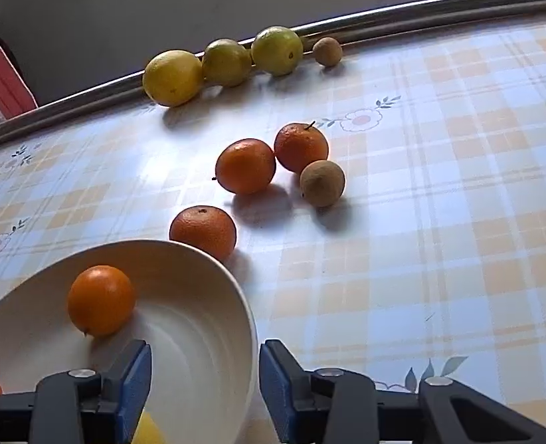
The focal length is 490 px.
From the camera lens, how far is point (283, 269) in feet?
0.868

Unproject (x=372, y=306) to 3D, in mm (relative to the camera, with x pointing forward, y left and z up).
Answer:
(228, -47, -39)

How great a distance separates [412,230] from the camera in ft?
0.841

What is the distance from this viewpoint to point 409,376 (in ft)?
0.636

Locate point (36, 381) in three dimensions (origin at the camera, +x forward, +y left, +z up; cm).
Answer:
(24.9, 13.3, -9.2)

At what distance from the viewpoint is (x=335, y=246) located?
26.6cm

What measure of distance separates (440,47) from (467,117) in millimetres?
122

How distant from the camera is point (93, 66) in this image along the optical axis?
63.11 inches

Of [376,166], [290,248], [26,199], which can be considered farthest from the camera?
[26,199]

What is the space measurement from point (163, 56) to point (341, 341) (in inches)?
13.58

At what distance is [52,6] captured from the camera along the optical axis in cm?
145.3

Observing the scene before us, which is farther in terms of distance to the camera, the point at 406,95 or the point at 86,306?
the point at 406,95

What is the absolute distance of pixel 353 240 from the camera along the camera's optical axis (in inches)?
10.44

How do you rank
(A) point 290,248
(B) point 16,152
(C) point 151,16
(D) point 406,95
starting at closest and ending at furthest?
(A) point 290,248, (D) point 406,95, (B) point 16,152, (C) point 151,16

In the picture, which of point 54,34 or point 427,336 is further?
point 54,34

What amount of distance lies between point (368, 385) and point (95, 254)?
22.5 centimetres

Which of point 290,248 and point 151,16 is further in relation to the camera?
point 151,16

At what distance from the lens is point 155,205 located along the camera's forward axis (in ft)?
1.160

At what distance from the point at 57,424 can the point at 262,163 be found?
0.810 feet

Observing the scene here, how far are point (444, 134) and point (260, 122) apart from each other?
0.504 feet

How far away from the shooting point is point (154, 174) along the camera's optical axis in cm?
38.6

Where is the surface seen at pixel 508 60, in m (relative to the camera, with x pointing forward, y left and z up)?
(0.354, -0.193, 0.128)

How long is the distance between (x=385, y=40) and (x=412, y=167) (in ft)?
0.681
